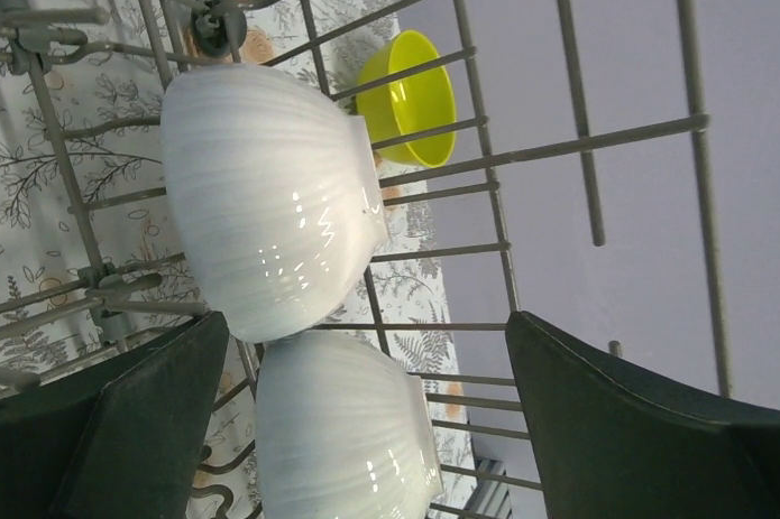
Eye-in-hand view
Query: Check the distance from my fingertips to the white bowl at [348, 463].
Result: approximately 0.070 m
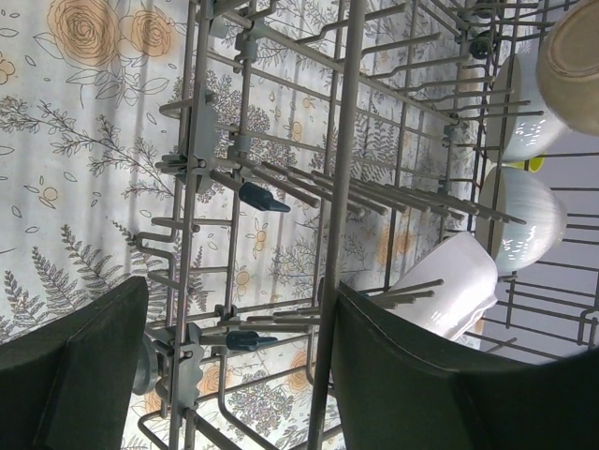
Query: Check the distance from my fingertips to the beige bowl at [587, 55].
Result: approximately 0.322 m
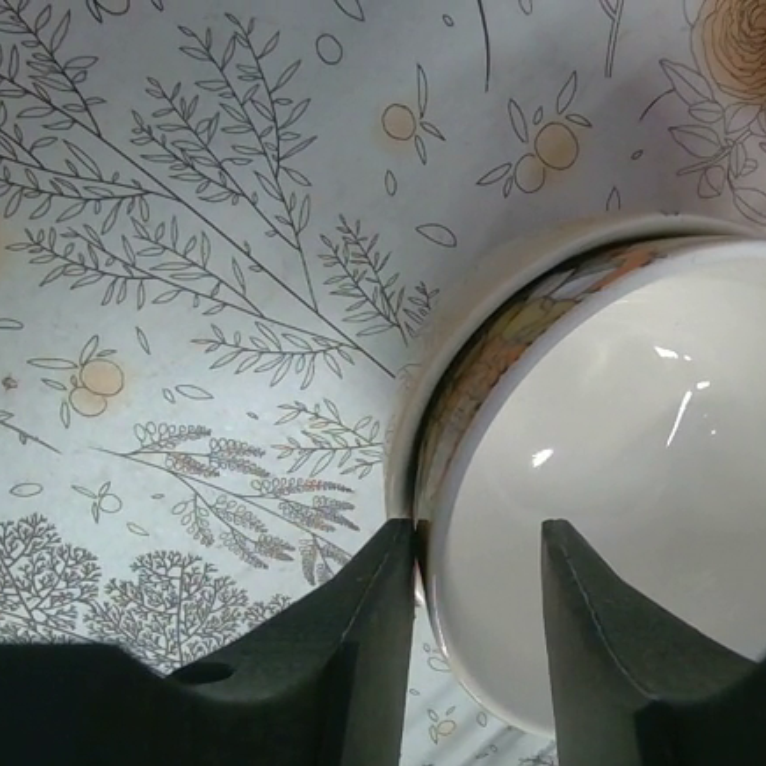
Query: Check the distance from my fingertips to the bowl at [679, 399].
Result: approximately 0.075 m
